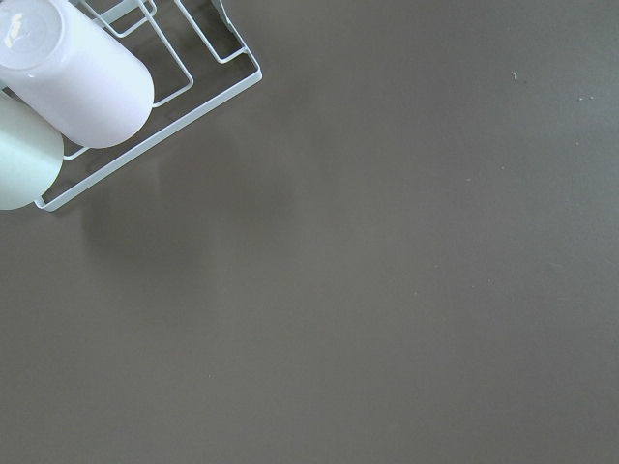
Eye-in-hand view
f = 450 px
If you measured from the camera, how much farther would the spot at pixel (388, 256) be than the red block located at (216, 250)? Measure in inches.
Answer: can't see any red block
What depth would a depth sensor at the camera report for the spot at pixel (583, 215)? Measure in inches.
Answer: 15.0 in
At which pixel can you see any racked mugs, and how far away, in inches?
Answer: (78, 78), 10.4 in
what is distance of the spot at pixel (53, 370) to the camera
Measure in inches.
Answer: 15.0 in
